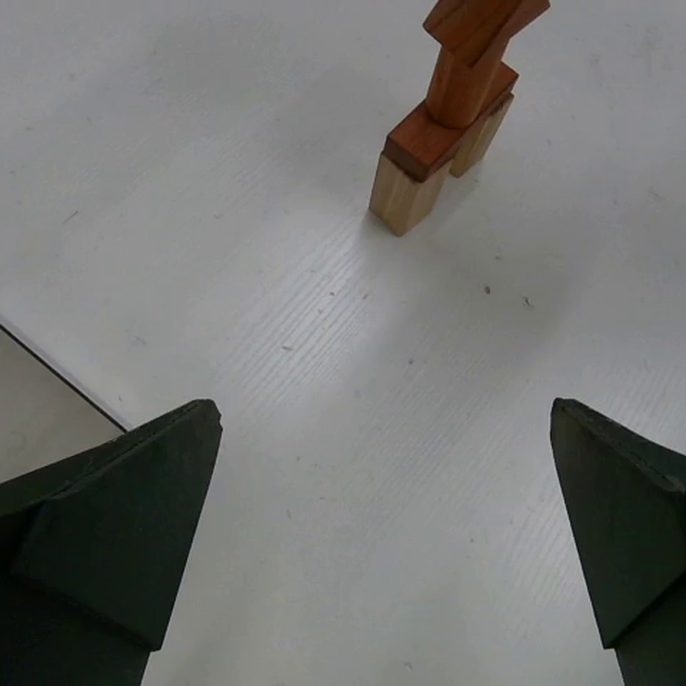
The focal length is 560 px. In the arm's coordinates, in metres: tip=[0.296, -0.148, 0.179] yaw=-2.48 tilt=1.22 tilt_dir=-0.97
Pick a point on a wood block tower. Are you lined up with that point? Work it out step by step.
Wood block tower: pixel (448, 132)
Spot straight below the gripper: (345, 479)
Offset right in the image ≈ 0.047 m
Offset up in the image ≈ 0.173 m
Image right, in the arm's axes = (cos(yaw), sin(yaw)) = (cos(-2.48), sin(-2.48)) = (-0.789, -0.614)
Image up, in the arm's axes = (-sin(yaw), cos(yaw)) = (0.614, -0.789)
Move = offset right × image right + offset up × image up = 0.047 × (-0.789, -0.614) + 0.173 × (0.614, -0.789) = (0.069, -0.165) m
New position = tip + move = (0.296, -0.148) + (0.069, -0.165) = (0.365, -0.313) m
Length of the move = √(0.069² + (-0.165)²) = 0.179 m
Lined up (within 0.02 m)? 0.179 ≥ 0.02, so no
